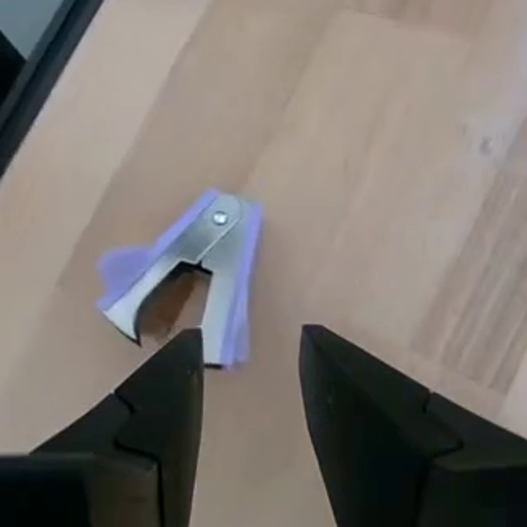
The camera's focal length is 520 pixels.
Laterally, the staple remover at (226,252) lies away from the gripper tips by 0.002 metres left.
